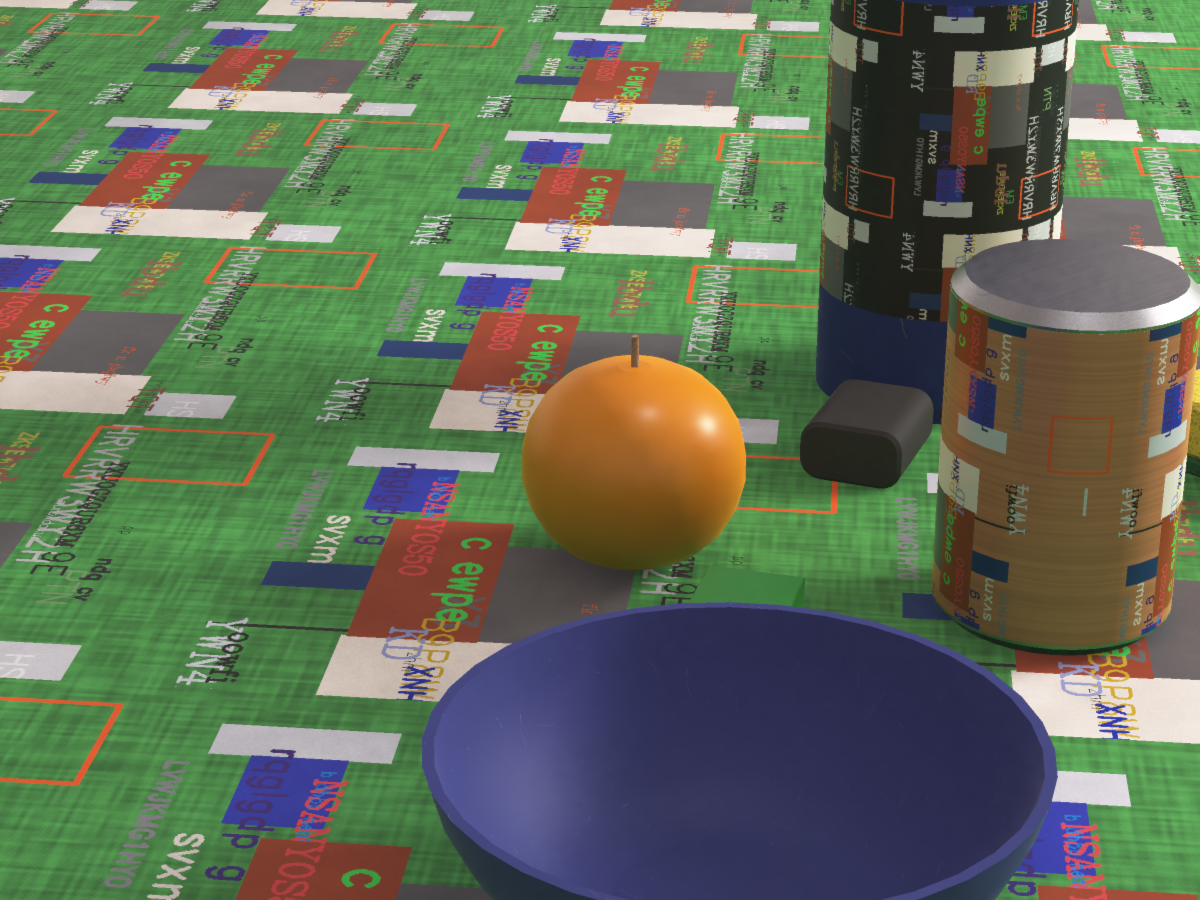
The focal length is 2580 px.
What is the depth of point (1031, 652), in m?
0.780
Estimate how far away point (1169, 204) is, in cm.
118.9
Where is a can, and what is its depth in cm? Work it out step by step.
Position in the image: (1064, 444)
Edges: (1053, 654), (1079, 240)
Size in pixels = √((1079 − 1053)² + (654 − 240)²) = 415 px
Actual size ≈ 12.6 cm
Distance = focal length × actual size ÷ size in pixels = 2580 × 12.6 ÷ 415 = 78.3 cm
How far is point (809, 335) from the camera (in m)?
1.029
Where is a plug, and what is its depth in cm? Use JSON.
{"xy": [866, 433], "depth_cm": 88.4}
